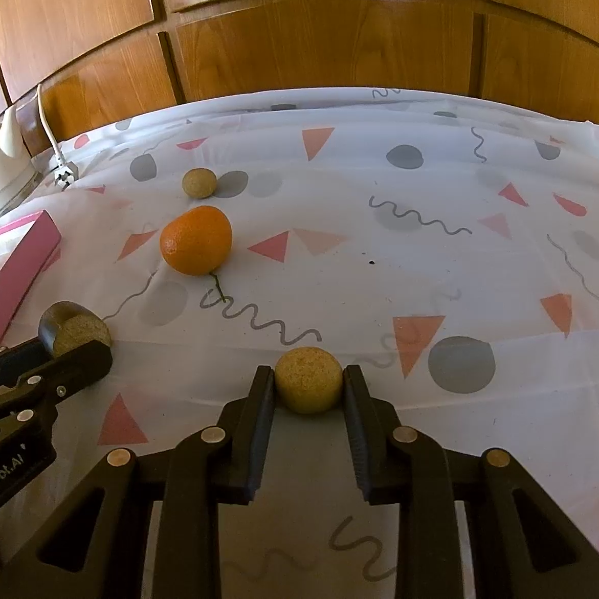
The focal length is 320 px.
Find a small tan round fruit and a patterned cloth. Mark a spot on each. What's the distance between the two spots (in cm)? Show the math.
Small tan round fruit: pixel (307, 373), depth ≈ 10.7 cm
Patterned cloth: pixel (512, 281), depth ≈ 14.4 cm
Offset in the image plane ≈ 11.5 cm
Depth offset = 14.4 − 10.7 = 3.7 cm
Distance = √(offset in the image plane² + depth offset²) = √(11.5² + 3.7²) = 12.1 cm
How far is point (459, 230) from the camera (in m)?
0.173
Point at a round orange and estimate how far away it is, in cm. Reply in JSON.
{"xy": [196, 242], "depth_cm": 14.9}
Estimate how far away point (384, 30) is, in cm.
26.0
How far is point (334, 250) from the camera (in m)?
0.171
